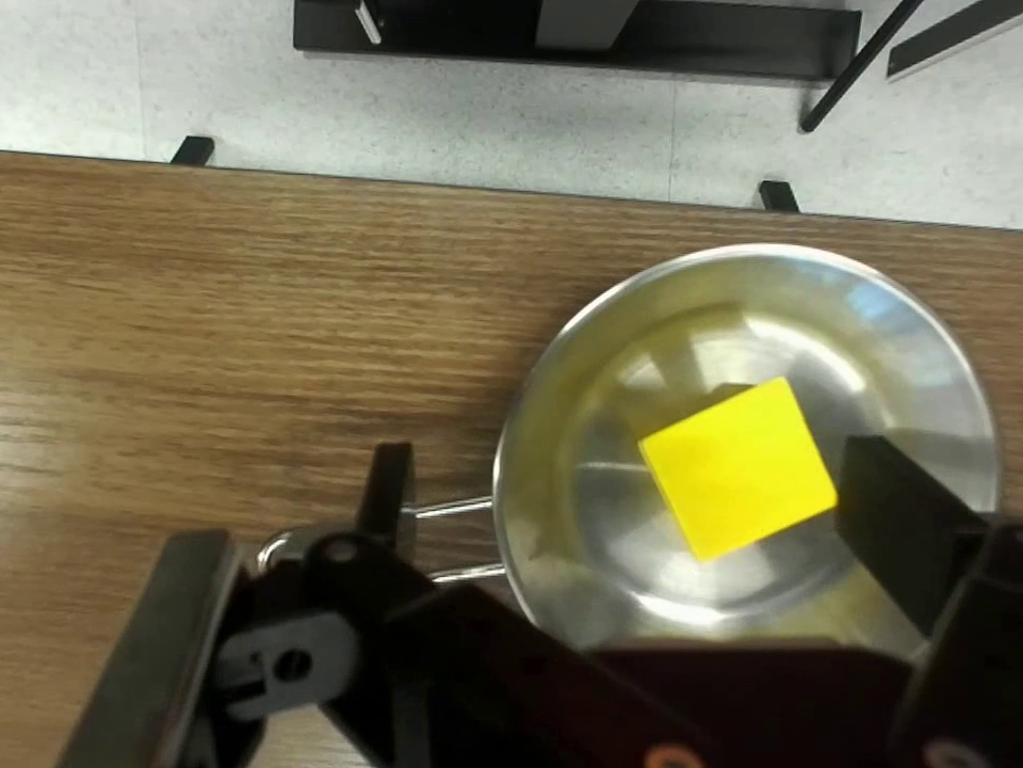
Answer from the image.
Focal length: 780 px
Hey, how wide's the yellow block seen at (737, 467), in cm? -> 4.2
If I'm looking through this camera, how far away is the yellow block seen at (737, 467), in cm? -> 21.1
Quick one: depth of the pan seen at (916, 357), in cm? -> 22.0
